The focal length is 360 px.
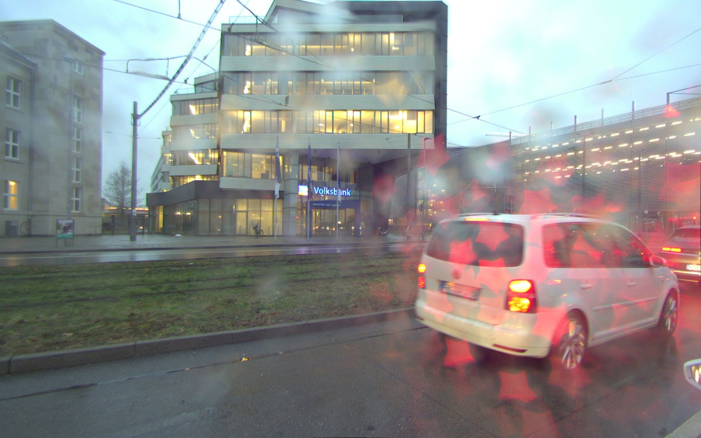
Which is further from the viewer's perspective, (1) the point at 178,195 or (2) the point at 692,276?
(1) the point at 178,195

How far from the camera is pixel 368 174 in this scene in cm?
4433

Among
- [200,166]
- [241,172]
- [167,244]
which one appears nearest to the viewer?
[167,244]

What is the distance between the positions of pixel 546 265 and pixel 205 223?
38916 millimetres

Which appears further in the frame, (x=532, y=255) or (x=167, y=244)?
(x=167, y=244)

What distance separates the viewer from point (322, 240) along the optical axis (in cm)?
2283

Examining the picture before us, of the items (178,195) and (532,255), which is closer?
(532,255)

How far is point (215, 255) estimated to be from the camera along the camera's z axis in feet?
45.1

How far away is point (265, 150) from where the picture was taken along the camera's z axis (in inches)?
1448

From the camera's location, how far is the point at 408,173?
102ft

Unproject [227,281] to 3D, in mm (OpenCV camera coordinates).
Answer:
(-2845, 1297, 8117)

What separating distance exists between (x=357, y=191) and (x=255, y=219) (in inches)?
480

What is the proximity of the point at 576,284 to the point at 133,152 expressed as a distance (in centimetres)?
2670

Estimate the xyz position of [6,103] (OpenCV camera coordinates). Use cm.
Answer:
(-2415, -788, 2499)

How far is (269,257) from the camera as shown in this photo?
14.2m

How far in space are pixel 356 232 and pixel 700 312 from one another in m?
31.9

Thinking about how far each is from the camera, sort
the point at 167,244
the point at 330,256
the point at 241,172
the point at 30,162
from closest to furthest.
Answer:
the point at 330,256 < the point at 167,244 < the point at 30,162 < the point at 241,172

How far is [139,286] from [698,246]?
12.5 m

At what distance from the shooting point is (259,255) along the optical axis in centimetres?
1419

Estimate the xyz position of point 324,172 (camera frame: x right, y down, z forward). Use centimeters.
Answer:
(-408, -669, 5064)

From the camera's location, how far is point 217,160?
143ft

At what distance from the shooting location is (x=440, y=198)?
32.3 metres

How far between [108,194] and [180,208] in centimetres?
3989
